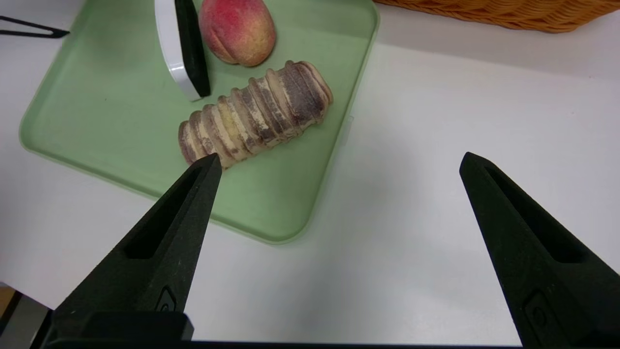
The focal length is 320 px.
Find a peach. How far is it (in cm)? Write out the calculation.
Position in the image: (238, 30)
Edge pixels: (201, 33), (275, 33)
Apparent size = 275 - 201 = 74 px
True size ≈ 7.1 cm
Depth = focal length * true size / apparent size = 320 * 7.1 / 74 = 30.7 cm
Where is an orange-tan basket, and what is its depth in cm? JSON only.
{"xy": [552, 16], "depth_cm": 26.1}
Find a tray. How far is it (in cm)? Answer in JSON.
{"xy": [108, 109], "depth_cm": 36.7}
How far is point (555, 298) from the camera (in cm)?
6.3
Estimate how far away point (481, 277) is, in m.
0.253
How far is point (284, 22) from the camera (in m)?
0.347
